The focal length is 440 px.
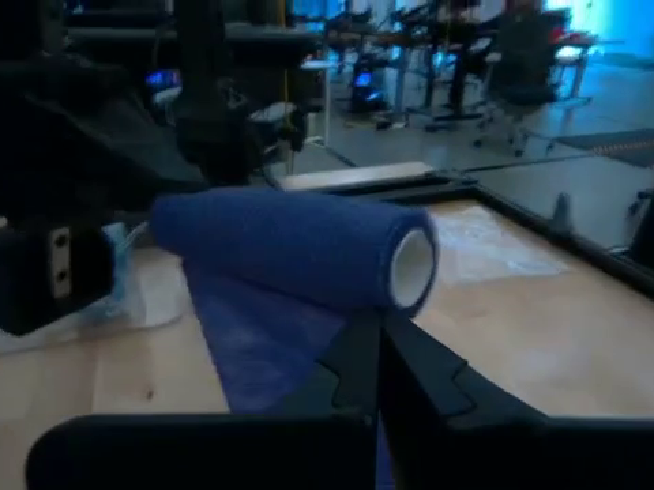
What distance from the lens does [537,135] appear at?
4.018 metres

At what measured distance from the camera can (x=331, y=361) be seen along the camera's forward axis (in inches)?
2.90

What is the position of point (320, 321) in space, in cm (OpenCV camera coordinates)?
(-0.2, 2.1, 12.1)

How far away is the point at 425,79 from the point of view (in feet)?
14.653

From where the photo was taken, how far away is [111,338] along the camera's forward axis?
378 millimetres

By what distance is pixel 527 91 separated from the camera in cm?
355.9

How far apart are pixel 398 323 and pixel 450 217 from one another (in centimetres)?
54.0

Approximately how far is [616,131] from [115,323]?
4.997 metres

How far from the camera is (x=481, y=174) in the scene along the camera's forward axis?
3.211 m

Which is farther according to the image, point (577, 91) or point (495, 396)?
point (577, 91)

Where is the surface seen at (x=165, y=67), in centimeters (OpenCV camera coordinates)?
(-29.2, -32.1, 80.0)

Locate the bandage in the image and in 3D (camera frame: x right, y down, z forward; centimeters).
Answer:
[290,245], at (-1.0, 0.0, 12.0)

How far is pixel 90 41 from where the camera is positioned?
75.9 centimetres

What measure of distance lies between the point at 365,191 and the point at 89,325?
0.411 meters

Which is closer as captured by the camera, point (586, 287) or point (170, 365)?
point (170, 365)

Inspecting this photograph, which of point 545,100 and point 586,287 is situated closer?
point 586,287

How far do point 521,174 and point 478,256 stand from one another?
9.949 ft

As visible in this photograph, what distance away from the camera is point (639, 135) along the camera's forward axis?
4.137 m
